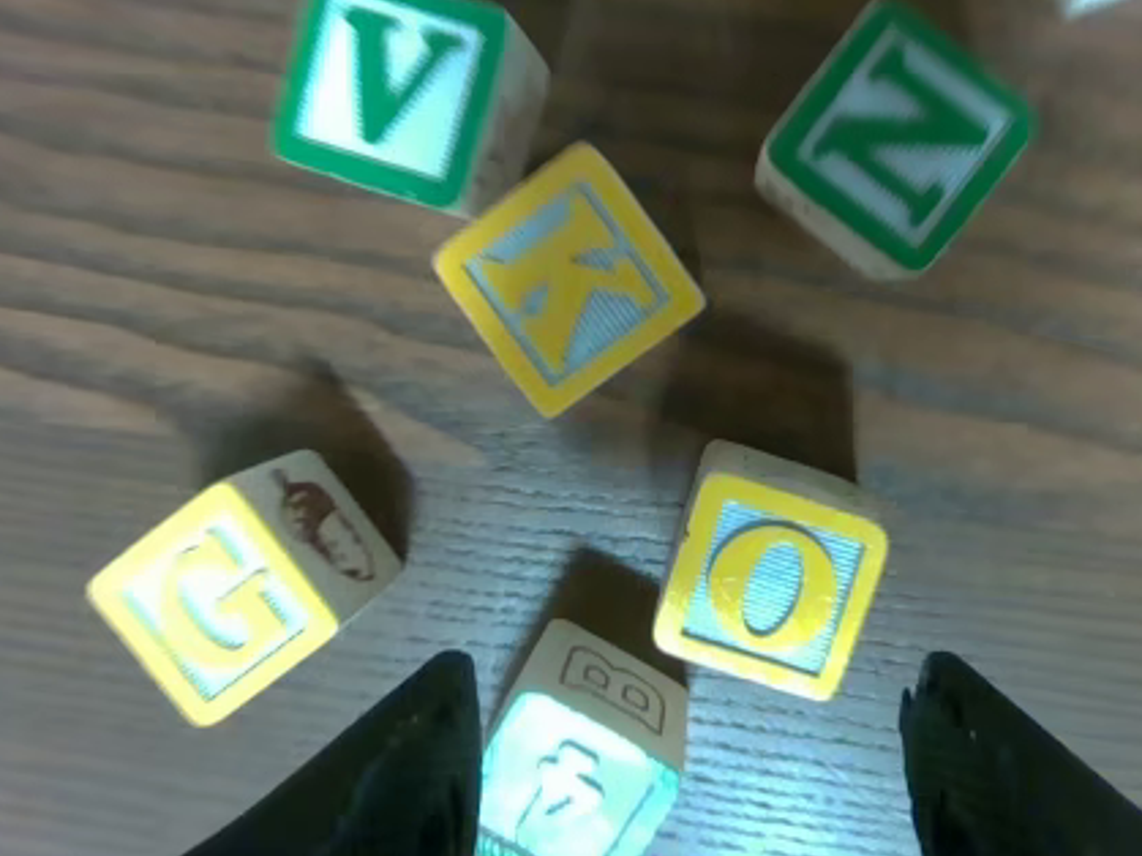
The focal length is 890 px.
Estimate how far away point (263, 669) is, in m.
0.139
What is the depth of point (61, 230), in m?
0.163
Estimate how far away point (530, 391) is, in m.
0.133
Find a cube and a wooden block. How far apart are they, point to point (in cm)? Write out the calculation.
Cube: at (421, 77), depth ~ 12.9 cm
Wooden block: at (778, 562), depth ~ 13.4 cm
Offset across the image ~ 8.9 cm
Depth offset = 13.4 - 12.9 = 0.5 cm
Straight-line distance = sqrt(offset across the image**2 + depth offset**2) = sqrt(8.9**2 + 0.5**2) = 8.9 cm
